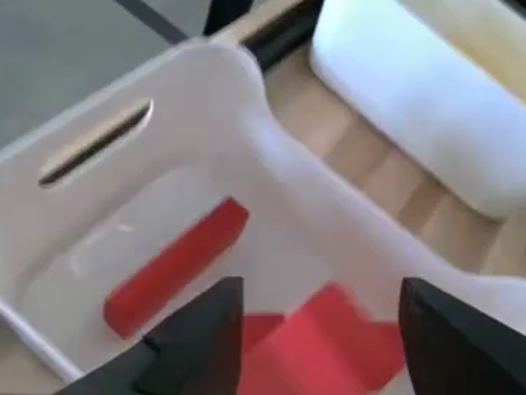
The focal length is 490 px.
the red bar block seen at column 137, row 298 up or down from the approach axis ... Down
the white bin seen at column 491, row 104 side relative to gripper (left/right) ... Right
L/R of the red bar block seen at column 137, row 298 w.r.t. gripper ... Left
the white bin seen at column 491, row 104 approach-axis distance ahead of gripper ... 7 inches
